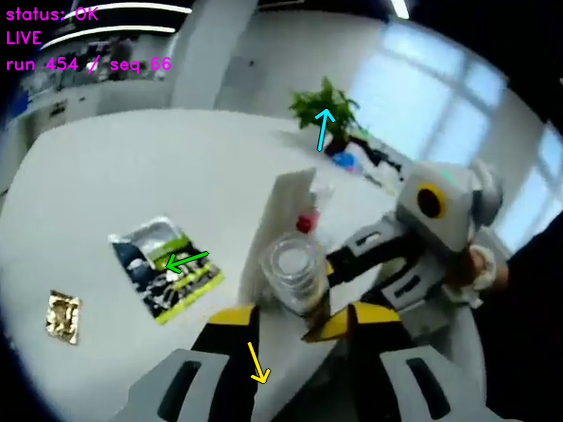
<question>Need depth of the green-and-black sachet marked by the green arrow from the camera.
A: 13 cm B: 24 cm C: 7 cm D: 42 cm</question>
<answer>B</answer>
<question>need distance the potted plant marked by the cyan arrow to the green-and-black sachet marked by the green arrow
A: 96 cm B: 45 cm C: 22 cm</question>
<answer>A</answer>
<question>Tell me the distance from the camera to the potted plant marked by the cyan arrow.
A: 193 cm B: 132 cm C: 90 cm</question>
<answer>C</answer>
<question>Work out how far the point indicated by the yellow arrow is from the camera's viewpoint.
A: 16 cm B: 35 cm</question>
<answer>A</answer>
